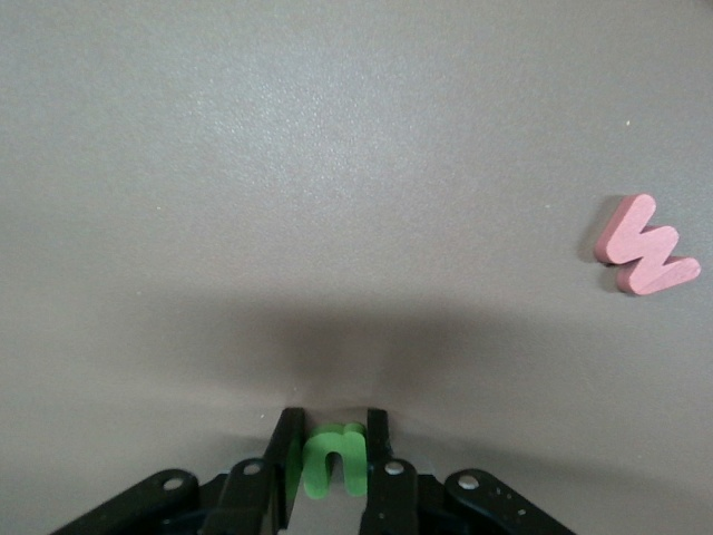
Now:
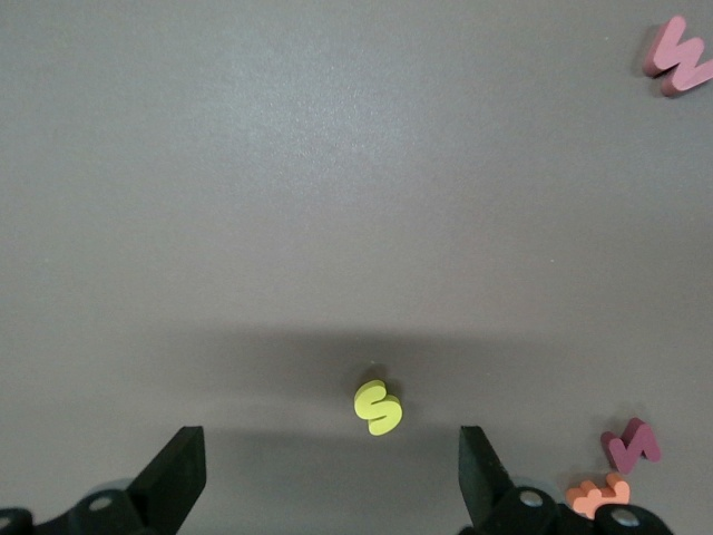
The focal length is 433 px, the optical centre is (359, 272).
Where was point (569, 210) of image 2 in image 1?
[472, 427]
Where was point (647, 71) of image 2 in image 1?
[600, 258]
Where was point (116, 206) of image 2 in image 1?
out of view
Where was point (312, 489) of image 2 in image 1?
out of view
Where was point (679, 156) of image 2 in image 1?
[631, 372]
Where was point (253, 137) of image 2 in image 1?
[47, 287]
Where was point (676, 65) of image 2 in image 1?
[638, 259]
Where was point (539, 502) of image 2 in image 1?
on the gripper
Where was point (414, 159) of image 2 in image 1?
[264, 340]
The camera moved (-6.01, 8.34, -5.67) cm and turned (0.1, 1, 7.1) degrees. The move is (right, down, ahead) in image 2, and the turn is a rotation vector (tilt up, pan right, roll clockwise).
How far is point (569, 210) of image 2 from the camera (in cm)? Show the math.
Same point in image 1: (472, 427)
Lens distortion: small
Without the rotation = (472, 427) rotated by (-0.1, -1, -7.1) degrees = (482, 412)
Parallax in y = 412 - 210 = 202 px
Pixels from centre = 412 - 272 = 140 px
Depth = (focal length * move down - pixels from centre * move ahead) / parallax = (433 * 8.34 - 140 * (-5.67)) / 202 = (3611.22 - (-793.8)) / 202 = 4405.02 / 202 = 21.8 cm
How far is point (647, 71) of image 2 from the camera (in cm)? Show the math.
Same point in image 1: (600, 258)
Lens distortion: small
Without the rotation = (600, 258) rotated by (-0.1, -1, -7.1) degrees = (587, 230)
Parallax in y = 230 - 71 = 159 px
Pixels from centre = 230 - 272 = -42 px
Depth = (focal length * move down - pixels from centre * move ahead) / parallax = (433 * 8.34 - (-42) * (-5.67)) / 159 = (3611.22 - 238.14) / 159 = 3373.08 / 159 = 21.2 cm
